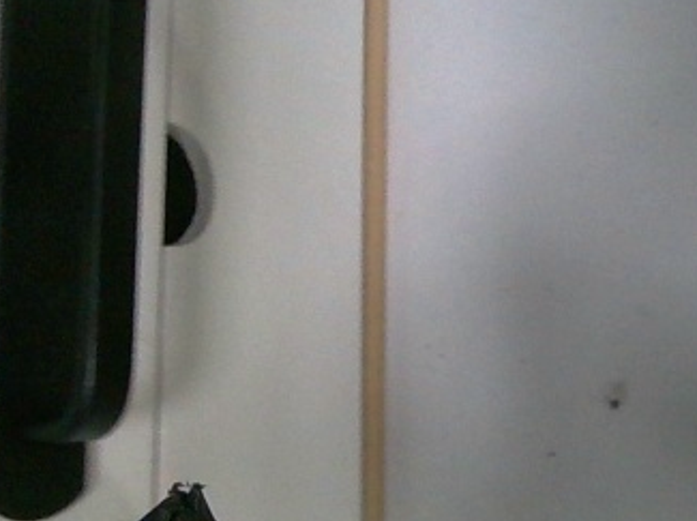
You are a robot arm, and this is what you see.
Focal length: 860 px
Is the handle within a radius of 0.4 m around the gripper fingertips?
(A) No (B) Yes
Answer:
(B) Yes
